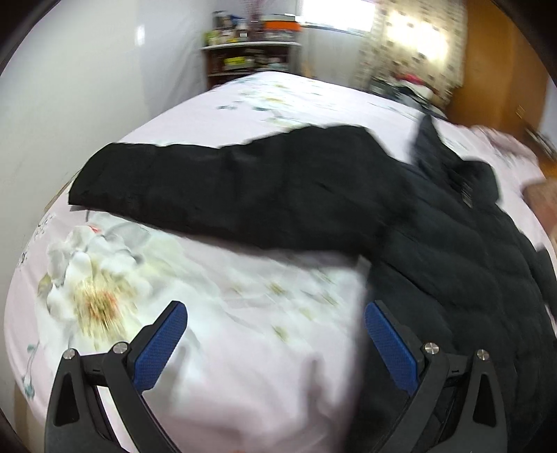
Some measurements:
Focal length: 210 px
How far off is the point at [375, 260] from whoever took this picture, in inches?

Its depth is about 6.9 in.

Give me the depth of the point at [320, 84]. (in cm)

65.3 cm.

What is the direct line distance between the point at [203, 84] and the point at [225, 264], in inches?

Close to 71.2 in.

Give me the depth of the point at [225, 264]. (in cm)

The depth is 16.7 cm.

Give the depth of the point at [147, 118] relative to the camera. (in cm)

Maybe 97.4 cm.

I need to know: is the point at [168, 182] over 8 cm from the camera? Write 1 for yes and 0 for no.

1

